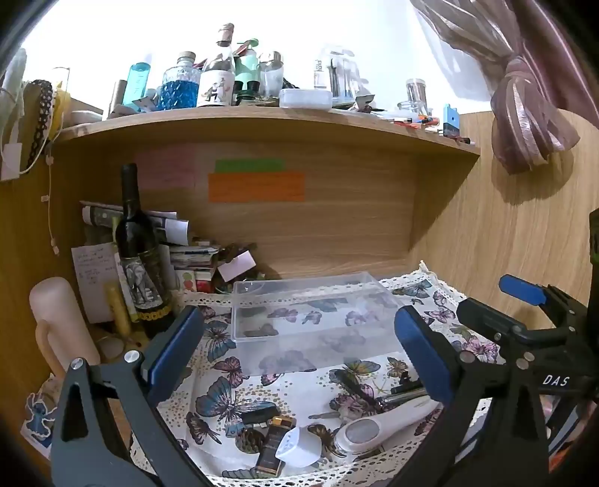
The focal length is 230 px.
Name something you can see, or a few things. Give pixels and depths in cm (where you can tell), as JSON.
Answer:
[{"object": "dark wine bottle", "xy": [140, 254], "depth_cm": 27.3}, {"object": "small white cap", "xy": [300, 446]}, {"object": "pink mug", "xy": [60, 329]}, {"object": "cluttered shelf", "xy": [262, 116], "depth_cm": 24.4}, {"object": "clear plastic box", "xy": [311, 318]}, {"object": "butterfly-print cloth", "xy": [300, 393], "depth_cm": 24.6}]

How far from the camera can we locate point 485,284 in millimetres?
348

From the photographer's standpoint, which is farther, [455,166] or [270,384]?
[455,166]

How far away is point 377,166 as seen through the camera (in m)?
0.52

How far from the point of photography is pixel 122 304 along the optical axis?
30.2 cm

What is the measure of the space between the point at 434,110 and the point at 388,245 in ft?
1.29

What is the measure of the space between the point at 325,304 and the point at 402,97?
0.58 meters

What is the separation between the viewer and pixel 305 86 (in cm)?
44.2

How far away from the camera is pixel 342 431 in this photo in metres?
0.17

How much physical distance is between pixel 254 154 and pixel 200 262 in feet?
0.80

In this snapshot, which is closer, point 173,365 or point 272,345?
point 173,365

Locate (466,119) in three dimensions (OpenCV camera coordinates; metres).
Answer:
(0.362, -0.266, 0.348)

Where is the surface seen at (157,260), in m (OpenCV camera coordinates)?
(-0.216, 0.029, 0.302)

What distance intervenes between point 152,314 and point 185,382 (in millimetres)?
122

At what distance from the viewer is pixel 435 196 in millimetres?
488

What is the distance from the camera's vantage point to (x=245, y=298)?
41.1cm

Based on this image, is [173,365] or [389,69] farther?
[389,69]

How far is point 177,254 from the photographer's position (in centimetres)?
36.1
